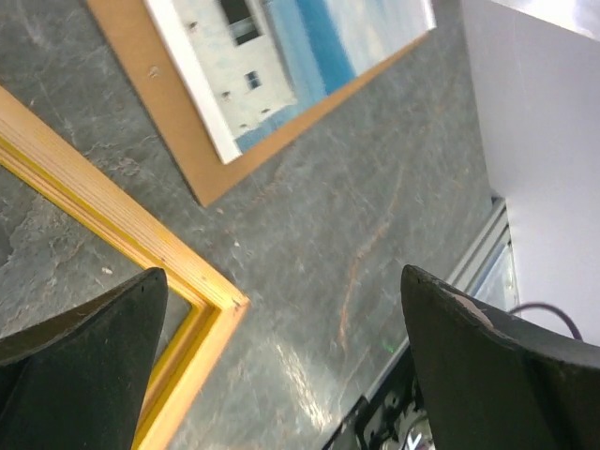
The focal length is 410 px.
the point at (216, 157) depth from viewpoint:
9.2 in
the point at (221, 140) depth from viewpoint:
9.2 in
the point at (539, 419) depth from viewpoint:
2.7 in
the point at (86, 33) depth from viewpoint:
7.2 in
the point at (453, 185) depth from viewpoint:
18.5 in
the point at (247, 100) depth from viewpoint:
9.8 in
